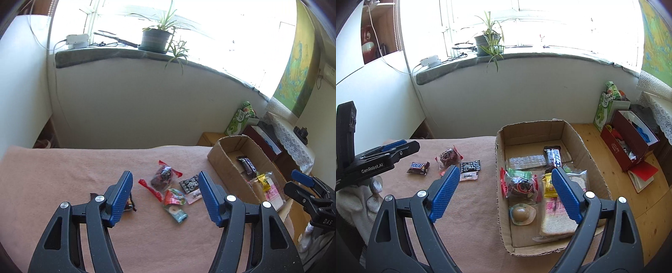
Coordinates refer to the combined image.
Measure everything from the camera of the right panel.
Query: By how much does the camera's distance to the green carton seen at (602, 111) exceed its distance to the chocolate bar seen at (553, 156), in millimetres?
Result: It's 368 mm farther away.
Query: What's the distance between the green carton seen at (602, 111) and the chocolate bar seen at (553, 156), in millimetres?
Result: ~651 mm
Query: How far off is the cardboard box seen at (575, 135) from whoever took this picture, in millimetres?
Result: 254 mm, roughly.
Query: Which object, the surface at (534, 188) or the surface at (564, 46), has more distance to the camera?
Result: The surface at (564, 46) lies farther out.
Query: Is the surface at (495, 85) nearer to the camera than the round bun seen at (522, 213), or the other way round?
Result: It's the round bun seen at (522, 213).
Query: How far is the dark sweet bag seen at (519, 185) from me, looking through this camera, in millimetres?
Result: Around 201 mm.
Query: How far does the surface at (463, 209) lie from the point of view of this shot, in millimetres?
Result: The camera is 213 mm from the surface at (463, 209).
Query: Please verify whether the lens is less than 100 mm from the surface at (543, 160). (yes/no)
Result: No.
